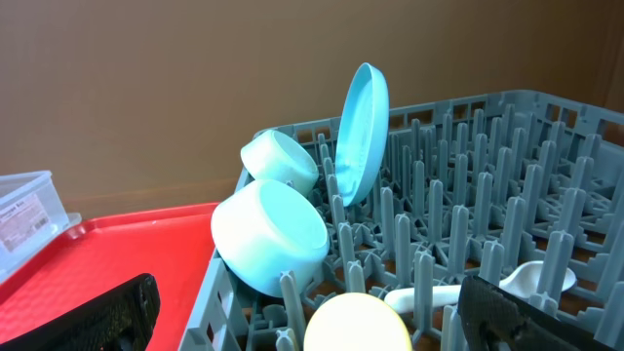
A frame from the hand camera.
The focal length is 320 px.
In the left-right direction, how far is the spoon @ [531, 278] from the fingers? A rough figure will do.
Right: 19 centimetres.
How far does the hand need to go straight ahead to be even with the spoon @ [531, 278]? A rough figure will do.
About 14 centimetres.
